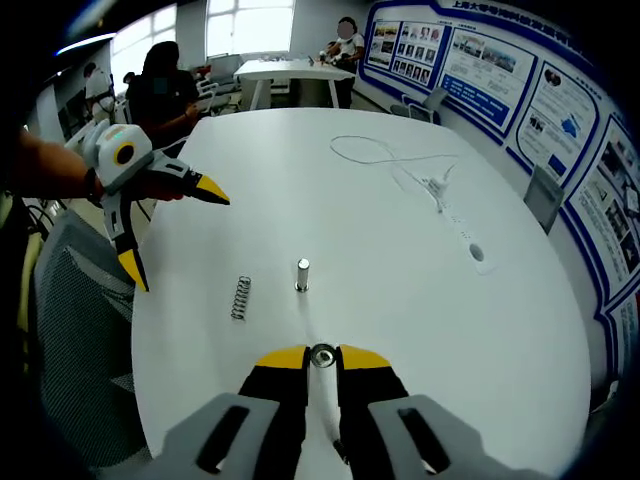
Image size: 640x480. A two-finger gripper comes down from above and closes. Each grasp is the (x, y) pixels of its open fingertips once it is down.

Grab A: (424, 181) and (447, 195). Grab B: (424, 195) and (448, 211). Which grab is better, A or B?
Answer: A

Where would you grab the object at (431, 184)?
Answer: [[425, 180], [447, 195]]

